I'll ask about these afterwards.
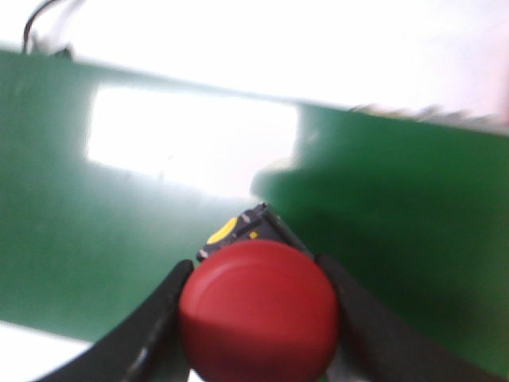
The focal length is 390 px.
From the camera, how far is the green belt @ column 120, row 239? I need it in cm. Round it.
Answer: approx. 21 cm
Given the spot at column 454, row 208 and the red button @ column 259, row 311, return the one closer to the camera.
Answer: the red button @ column 259, row 311
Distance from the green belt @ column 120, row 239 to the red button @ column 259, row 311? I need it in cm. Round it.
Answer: approx. 15 cm
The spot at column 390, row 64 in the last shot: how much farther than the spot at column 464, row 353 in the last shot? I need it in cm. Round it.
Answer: approx. 7 cm
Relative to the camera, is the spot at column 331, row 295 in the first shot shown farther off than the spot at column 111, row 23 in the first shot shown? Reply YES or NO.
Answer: NO
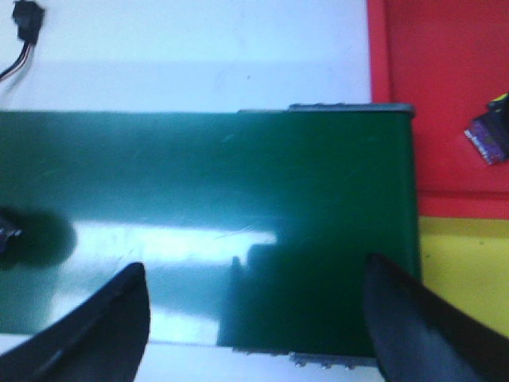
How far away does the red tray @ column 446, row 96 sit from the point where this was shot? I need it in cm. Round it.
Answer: approx. 32 cm
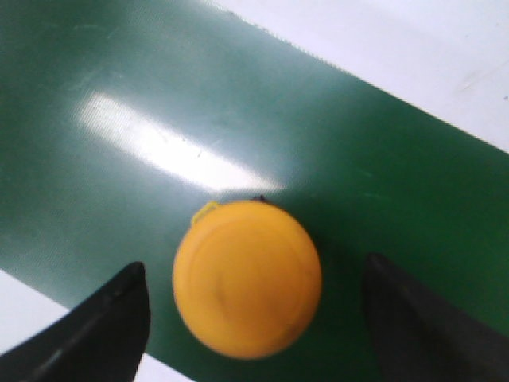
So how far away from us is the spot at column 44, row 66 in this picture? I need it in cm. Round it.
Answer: approx. 18 cm
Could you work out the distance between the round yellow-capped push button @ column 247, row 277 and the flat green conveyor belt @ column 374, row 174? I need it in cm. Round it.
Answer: approx. 9 cm
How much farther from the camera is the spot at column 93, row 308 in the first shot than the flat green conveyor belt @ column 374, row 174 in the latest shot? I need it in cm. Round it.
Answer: 4 cm
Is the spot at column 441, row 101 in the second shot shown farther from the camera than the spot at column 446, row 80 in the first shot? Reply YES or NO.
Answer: YES
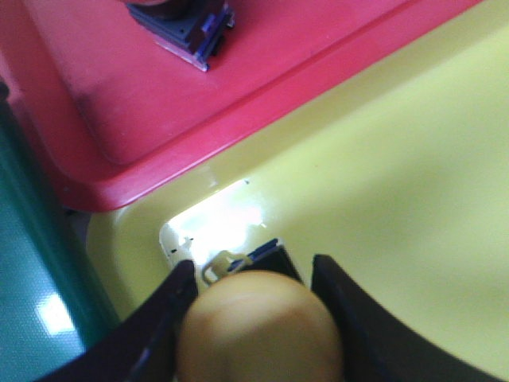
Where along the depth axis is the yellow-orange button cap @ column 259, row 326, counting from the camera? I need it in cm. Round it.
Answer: approx. 9 cm
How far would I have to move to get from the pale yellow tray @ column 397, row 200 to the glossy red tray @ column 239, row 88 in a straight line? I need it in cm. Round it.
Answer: approx. 10 cm
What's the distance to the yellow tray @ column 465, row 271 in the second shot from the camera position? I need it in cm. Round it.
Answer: approx. 29 cm
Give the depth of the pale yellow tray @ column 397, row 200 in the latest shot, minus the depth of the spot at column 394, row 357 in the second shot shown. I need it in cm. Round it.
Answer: 10 cm
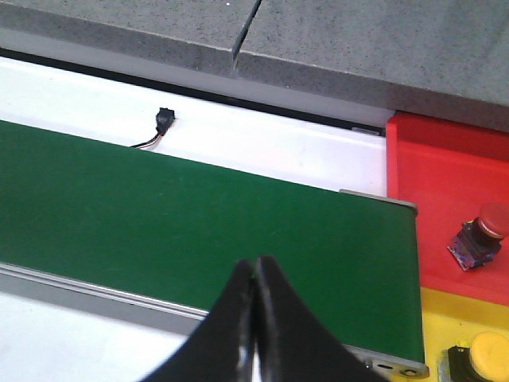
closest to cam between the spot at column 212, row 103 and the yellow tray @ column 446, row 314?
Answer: the yellow tray @ column 446, row 314
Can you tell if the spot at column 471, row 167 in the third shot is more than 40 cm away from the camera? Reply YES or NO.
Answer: NO
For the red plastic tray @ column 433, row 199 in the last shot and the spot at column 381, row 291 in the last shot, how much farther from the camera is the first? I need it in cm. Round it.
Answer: approx. 15 cm
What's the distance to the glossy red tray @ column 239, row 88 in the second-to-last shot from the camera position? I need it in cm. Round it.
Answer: approx. 20 cm
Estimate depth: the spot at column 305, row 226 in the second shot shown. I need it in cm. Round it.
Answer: approx. 24 cm
